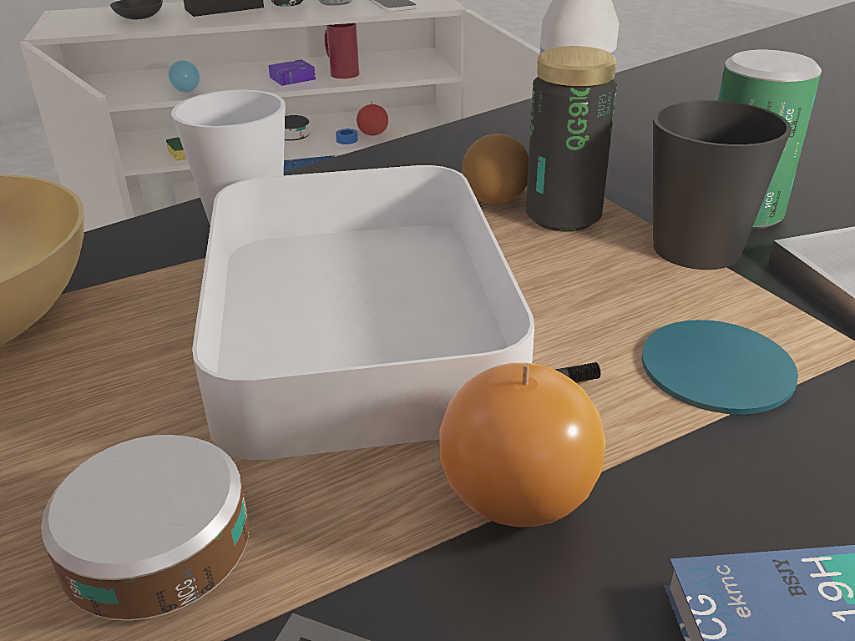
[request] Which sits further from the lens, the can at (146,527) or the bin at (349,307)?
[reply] The bin
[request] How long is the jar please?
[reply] About 13.6 cm
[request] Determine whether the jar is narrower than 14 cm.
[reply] Yes
